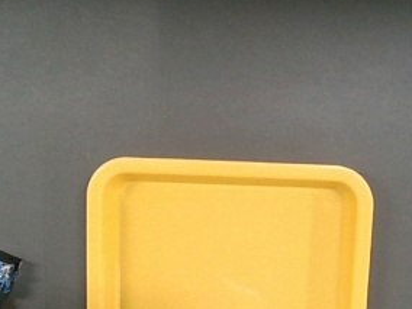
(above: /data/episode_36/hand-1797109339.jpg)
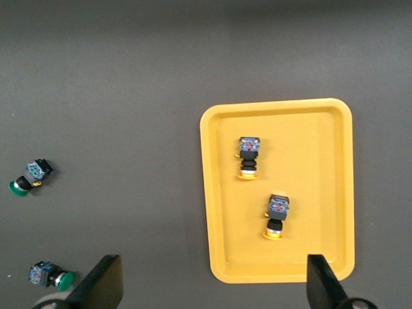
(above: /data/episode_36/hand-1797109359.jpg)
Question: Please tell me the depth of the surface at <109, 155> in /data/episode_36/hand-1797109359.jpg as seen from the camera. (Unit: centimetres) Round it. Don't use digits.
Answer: sixty-four centimetres

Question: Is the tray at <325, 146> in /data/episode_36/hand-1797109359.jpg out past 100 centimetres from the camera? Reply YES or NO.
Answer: NO

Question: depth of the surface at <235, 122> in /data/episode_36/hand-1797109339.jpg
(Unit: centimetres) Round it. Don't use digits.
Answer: fifty-five centimetres

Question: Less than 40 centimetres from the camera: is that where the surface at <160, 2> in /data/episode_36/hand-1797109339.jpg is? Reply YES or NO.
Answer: NO

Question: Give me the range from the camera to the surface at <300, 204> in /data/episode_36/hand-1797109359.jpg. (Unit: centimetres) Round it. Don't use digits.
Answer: fifty-eight centimetres

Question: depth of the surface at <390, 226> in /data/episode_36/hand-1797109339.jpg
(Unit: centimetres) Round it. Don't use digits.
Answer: fifty-four centimetres

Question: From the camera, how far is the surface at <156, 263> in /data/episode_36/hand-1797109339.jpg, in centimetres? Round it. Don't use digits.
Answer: fifty-five centimetres

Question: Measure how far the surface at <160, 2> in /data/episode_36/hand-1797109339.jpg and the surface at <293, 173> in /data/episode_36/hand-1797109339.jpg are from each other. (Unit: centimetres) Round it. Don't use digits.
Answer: twenty centimetres

